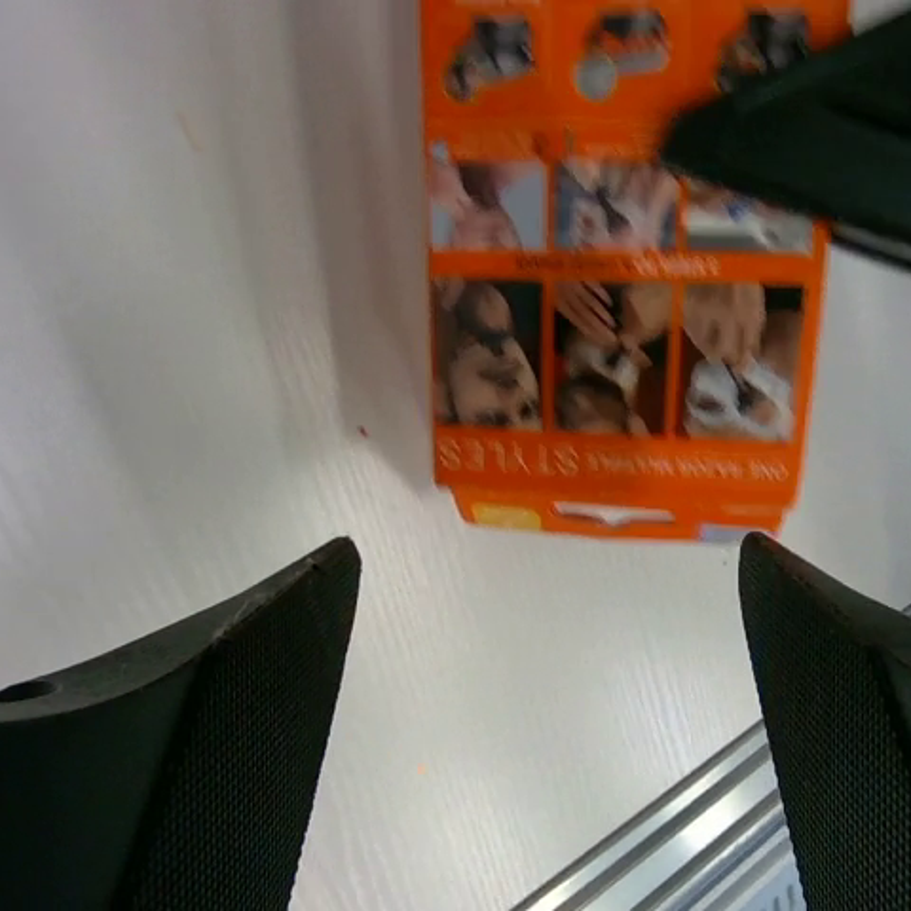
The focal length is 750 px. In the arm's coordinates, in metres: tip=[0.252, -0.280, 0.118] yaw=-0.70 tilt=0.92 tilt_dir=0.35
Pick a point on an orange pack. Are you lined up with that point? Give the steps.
Orange pack: pixel (625, 312)
Where the gripper would land if lowered vertically: (360, 482)
Error right in the picture ~ 0.041 m
Error up in the picture ~ 0.050 m
Picture right, in the arm's axes = (cos(yaw), sin(yaw)) = (cos(-0.70), sin(-0.70)) = (0.765, -0.644)
Picture up, in the arm's axes = (-sin(yaw), cos(yaw)) = (0.644, 0.765)
Move = error right * picture right + error up * picture up = 0.041 * (0.765, -0.644) + 0.050 * (0.644, 0.765) = (0.064, 0.012) m
Target = tip + move = (0.252, -0.280) + (0.064, 0.012) = (0.316, -0.268) m
Distance to move = sqrt(0.064**2 + 0.012**2) = 0.065 m
Lined up (within 0.02 m)? 0.065 >= 0.02, so no
